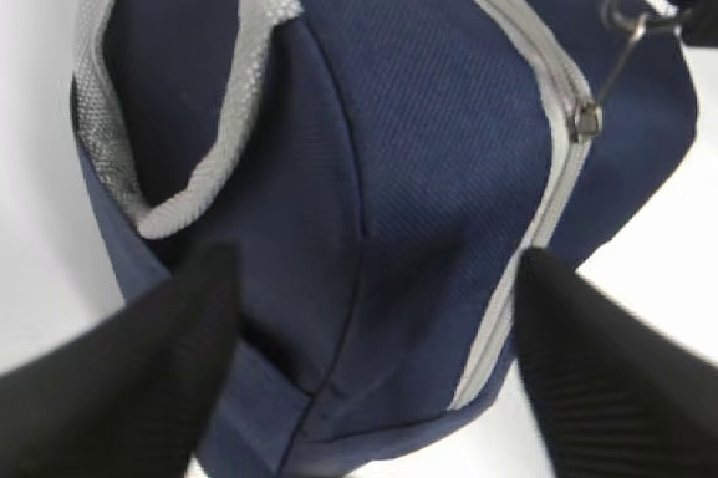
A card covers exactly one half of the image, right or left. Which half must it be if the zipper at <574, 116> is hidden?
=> Right.
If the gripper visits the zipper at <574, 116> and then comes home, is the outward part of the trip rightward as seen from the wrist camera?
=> Yes.
